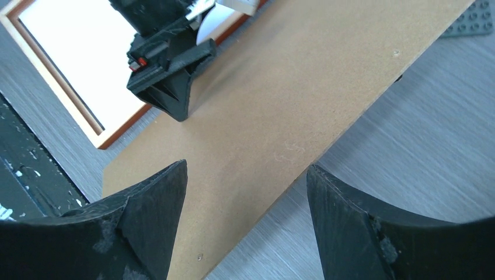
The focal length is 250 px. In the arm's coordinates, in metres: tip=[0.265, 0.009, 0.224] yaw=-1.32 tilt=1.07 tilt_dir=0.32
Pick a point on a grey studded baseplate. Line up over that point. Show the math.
Grey studded baseplate: pixel (473, 26)
Where the gripper would land: (265, 180)
Offset right in the image ≈ 0.295 m
Offset up in the image ≈ 0.212 m
Image right, in the arm's axes = (cos(yaw), sin(yaw)) = (cos(-1.32), sin(-1.32)) = (0.248, -0.969)
Image up, in the arm's axes = (-sin(yaw), cos(yaw)) = (0.969, 0.248)
Move = offset right × image right + offset up × image up = 0.295 × (0.248, -0.969) + 0.212 × (0.969, 0.248) = (0.279, -0.233) m
Target = tip + move = (0.265, 0.009) + (0.279, -0.233) = (0.544, -0.224) m
Length of the move = √(0.279² + (-0.233)²) = 0.363 m
Lined up already (within 0.02 m)? 0.363 ≥ 0.02, so no
